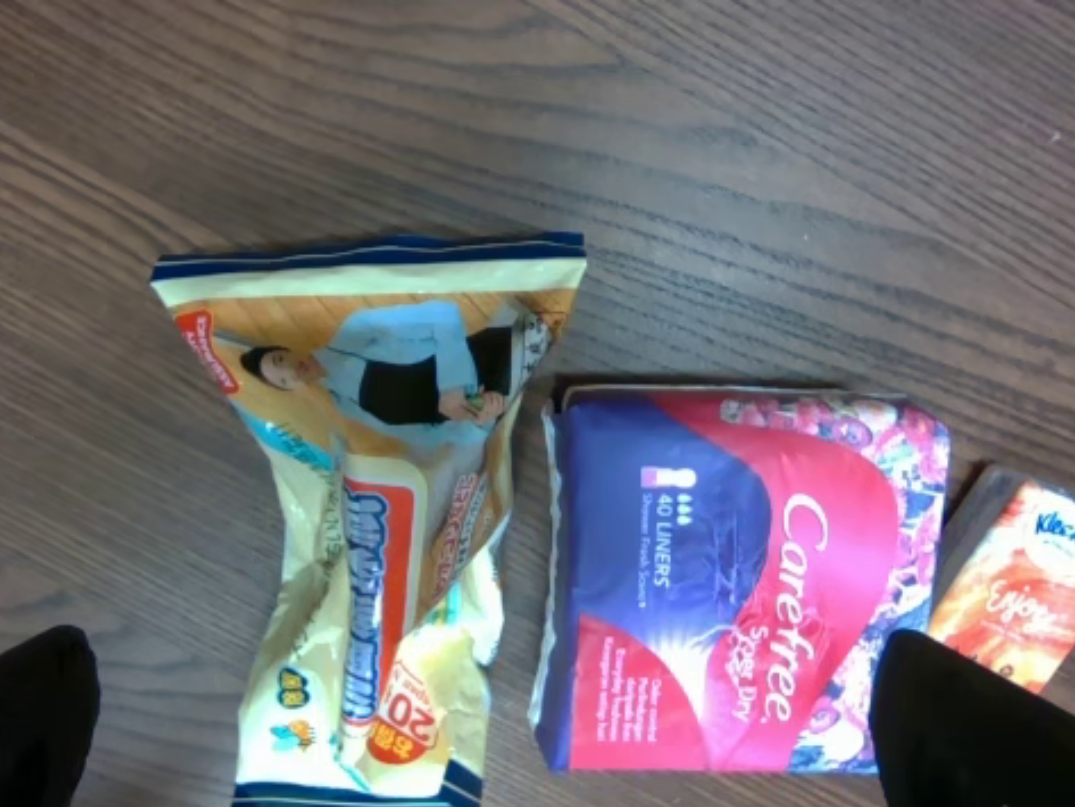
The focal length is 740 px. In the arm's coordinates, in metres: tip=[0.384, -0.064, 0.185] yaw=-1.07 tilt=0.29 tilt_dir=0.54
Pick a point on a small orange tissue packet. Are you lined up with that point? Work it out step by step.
Small orange tissue packet: pixel (1044, 555)
Spot straight below the gripper: (474, 462)
Offset right in the picture ≈ 0.202 m
Offset up in the picture ≈ -0.042 m
Picture right, in the arm's axes = (cos(yaw), sin(yaw)) = (cos(-1.07), sin(-1.07)) = (0.480, -0.877)
Picture up, in the arm's axes = (-sin(yaw), cos(yaw)) = (0.877, 0.480)
Move = offset right · picture right + offset up · picture up = 0.202 · (0.480, -0.877) + (-0.042) · (0.877, 0.480) = (0.060, -0.197) m
New position = tip + move = (0.384, -0.064) + (0.060, -0.197) = (0.444, -0.261) m
Length of the move = √(0.060² + (-0.197)²) = 0.206 m
Lined up (within 0.02 m)? 0.206 ≥ 0.02, so no
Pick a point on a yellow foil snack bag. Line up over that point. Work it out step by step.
Yellow foil snack bag: pixel (371, 342)
Spot straight below the gripper: (474, 462)
Offset right in the picture ≈ -0.031 m
Offset up in the picture ≈ 0.032 m
Picture right, in the arm's axes = (cos(yaw), sin(yaw)) = (cos(-1.07), sin(-1.07)) = (0.480, -0.877)
Picture up, in the arm's axes = (-sin(yaw), cos(yaw)) = (0.877, 0.480)
Move = offset right · picture right + offset up · picture up = -0.031 · (0.480, -0.877) + 0.032 · (0.877, 0.480) = (0.013, 0.043) m
New position = tip + move = (0.384, -0.064) + (0.013, 0.043) = (0.397, -0.021) m
Length of the move = √(0.013² + 0.043²) = 0.045 m
Already lined up (within 0.02 m)? 0.045 ≥ 0.02, so no
